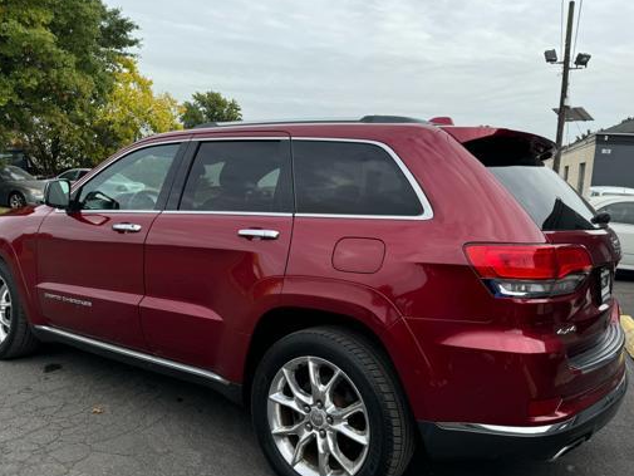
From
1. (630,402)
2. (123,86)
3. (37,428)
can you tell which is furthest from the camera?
(123,86)

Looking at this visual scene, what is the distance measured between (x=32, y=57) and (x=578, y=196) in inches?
772

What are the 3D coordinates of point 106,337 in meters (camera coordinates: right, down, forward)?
(-1.33, 0.62, 3.66)

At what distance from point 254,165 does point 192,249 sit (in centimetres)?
57

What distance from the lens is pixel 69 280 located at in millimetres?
3841

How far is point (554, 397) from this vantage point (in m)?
2.40

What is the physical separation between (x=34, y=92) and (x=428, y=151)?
20201 millimetres

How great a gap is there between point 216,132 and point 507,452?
2.25m

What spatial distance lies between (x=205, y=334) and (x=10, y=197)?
1898 cm

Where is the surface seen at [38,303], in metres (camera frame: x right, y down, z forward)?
(-1.96, 0.46, 4.08)

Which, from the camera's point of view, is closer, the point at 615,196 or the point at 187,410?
the point at 187,410

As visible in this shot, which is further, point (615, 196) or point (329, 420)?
point (615, 196)

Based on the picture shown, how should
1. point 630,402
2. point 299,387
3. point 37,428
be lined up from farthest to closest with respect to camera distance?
point 630,402 > point 37,428 > point 299,387

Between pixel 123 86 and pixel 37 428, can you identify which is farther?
pixel 123 86

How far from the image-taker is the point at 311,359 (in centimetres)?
274

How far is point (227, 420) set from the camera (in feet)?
11.9

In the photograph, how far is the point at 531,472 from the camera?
3196mm

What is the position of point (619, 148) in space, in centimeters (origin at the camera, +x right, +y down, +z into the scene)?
(1491, -441, 2971)

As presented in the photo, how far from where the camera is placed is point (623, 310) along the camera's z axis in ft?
25.2

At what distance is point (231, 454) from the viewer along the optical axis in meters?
3.22

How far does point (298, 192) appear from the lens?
9.67ft

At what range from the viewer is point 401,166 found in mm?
2695

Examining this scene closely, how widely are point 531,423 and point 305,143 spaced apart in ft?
5.42
